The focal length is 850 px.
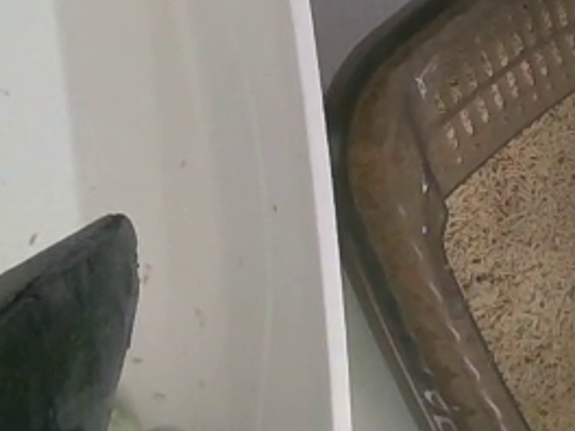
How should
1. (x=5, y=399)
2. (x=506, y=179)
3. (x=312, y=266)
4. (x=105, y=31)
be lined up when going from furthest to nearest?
1. (x=506, y=179)
2. (x=105, y=31)
3. (x=312, y=266)
4. (x=5, y=399)

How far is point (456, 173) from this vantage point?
1.145ft

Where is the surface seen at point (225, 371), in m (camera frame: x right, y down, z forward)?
(-0.026, 0.067, 0.383)

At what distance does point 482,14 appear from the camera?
348mm

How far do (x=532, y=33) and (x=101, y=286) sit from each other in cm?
27.6

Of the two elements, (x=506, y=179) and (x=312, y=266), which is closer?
(x=312, y=266)

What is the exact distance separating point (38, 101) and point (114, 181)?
0.145 feet

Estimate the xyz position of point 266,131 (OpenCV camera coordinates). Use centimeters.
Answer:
(-0.8, -3.4, 34.2)

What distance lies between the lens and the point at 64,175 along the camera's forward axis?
1.161 ft

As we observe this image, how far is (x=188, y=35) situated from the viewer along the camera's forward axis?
1.206 feet

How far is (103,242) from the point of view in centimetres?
13.8

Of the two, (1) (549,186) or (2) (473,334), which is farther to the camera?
(1) (549,186)

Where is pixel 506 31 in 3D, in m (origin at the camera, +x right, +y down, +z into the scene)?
(0.094, -0.079, 0.353)

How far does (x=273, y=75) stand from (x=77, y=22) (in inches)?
3.40

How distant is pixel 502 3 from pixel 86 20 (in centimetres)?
17.4

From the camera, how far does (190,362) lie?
38.2 cm

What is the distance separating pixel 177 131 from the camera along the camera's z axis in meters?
0.371

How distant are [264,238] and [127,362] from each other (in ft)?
0.256

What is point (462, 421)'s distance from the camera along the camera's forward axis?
347mm

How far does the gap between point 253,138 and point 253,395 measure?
11.0cm

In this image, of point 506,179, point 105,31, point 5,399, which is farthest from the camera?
point 506,179

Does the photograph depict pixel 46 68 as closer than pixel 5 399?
No

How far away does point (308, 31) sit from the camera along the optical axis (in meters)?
0.308
